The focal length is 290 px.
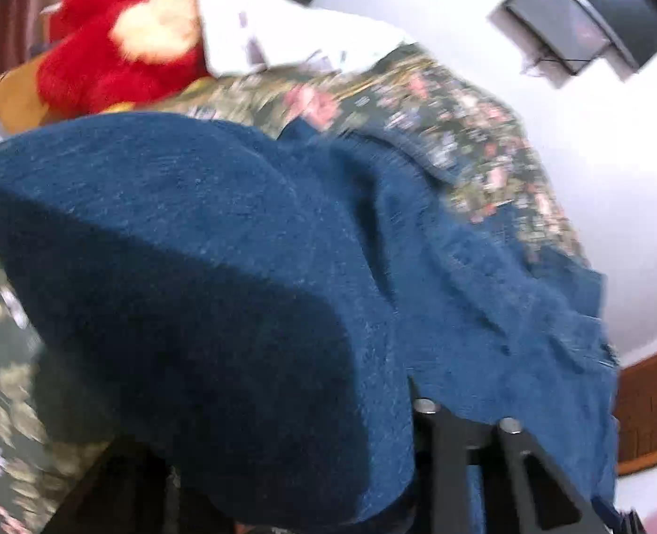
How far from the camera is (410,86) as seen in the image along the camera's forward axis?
13.63 inches

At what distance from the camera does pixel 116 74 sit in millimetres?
175

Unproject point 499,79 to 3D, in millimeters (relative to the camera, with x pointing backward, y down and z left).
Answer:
(-886, -816, -738)

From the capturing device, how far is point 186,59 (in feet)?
0.715

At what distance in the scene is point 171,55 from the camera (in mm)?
204

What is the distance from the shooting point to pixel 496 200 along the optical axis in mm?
404

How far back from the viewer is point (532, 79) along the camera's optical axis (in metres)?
0.799

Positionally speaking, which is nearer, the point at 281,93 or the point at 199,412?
the point at 199,412

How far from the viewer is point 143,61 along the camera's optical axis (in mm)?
188

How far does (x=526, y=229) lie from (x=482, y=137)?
181 millimetres

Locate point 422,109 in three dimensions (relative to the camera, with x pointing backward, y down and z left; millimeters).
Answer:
(-332, -211, -126)

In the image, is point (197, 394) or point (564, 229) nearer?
point (197, 394)

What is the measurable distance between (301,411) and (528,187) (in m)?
0.581

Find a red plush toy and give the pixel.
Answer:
(106, 55)

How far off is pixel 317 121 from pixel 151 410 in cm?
21.0

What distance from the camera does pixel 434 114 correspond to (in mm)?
341

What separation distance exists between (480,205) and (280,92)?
27.4cm

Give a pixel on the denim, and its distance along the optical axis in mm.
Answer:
[211,267], 52 mm

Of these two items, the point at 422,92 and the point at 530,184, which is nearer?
the point at 422,92
